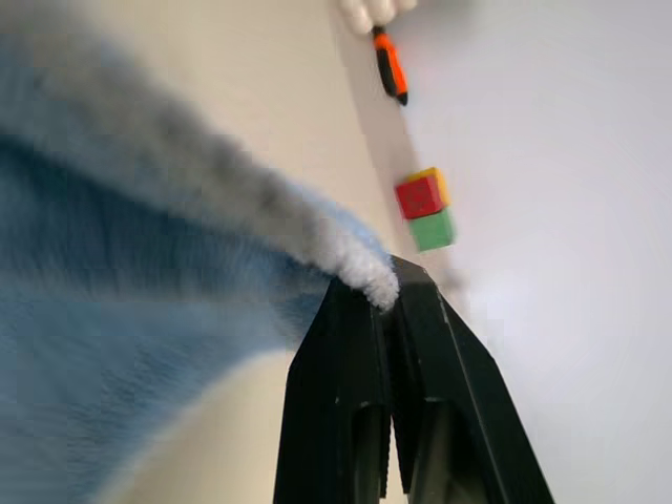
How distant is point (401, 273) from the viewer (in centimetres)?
7.7

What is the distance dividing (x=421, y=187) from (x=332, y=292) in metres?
0.45

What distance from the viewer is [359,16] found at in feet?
1.60

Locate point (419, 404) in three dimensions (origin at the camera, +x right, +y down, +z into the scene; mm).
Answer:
(13, 23, 61)

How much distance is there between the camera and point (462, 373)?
2.47 inches

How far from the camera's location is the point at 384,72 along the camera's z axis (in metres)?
0.57

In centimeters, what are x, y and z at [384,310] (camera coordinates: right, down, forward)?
(0.9, 1.0, 7.3)

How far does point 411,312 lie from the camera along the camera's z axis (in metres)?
0.07

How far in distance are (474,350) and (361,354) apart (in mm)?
19

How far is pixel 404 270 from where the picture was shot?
0.08 metres

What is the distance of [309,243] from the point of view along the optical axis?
0.250 ft

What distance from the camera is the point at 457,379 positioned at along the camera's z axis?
0.203 ft

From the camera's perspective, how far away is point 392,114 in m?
0.57

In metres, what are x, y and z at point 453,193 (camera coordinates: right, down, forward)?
(0.170, -0.082, 0.586)
